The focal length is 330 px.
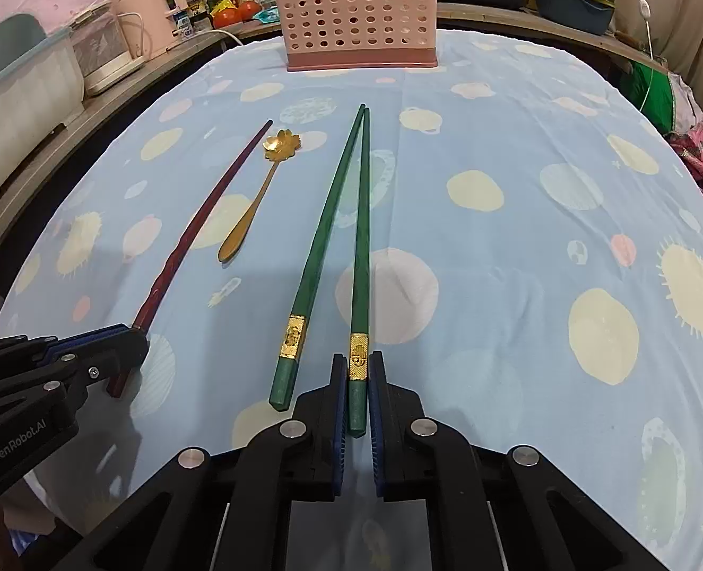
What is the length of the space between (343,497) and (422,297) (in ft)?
0.289

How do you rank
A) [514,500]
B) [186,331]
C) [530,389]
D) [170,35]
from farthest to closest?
[170,35]
[186,331]
[530,389]
[514,500]

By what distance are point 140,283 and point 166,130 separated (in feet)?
0.737

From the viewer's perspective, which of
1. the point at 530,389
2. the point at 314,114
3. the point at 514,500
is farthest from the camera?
the point at 314,114

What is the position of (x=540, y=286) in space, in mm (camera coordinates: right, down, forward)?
(88, 0, 136)

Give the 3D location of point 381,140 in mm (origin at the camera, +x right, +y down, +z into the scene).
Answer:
(20, -101, 213)

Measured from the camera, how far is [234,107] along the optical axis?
0.288 metres

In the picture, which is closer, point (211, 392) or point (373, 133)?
point (211, 392)

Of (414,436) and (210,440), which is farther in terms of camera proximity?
(210,440)

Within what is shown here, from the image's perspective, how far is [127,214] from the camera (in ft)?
0.697

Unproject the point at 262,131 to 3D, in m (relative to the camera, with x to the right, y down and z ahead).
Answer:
(-0.074, -0.127, 0.245)

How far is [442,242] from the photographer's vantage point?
0.515ft

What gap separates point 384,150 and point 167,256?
15.5cm

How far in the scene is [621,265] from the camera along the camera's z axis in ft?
0.439

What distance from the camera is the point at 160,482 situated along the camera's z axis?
5.1 cm

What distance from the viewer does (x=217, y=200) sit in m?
0.200

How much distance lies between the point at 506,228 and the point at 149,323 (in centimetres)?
19.6

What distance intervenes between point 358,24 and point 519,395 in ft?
1.243

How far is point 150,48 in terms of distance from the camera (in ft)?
1.739

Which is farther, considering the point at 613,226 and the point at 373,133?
the point at 373,133

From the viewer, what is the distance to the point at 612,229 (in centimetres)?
14.7

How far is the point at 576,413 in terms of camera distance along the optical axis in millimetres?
102

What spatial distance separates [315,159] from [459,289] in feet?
0.437
